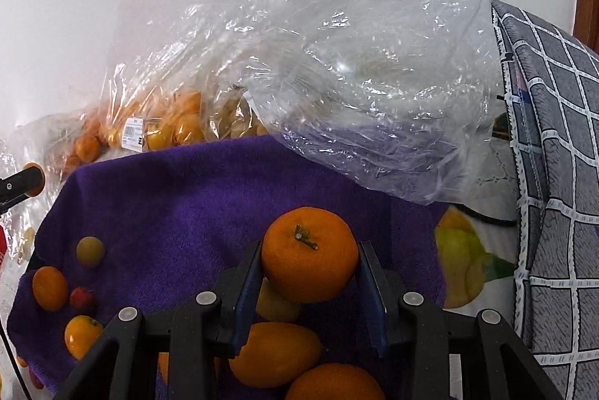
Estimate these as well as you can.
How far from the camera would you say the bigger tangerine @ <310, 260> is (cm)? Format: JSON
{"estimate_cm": 9.8}
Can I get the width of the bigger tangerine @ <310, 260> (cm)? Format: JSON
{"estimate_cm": 3.9}
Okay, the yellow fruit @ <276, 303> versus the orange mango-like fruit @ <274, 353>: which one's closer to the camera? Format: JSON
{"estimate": "orange mango-like fruit"}
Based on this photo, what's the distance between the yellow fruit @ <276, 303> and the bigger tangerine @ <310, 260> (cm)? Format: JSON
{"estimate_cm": 3.3}
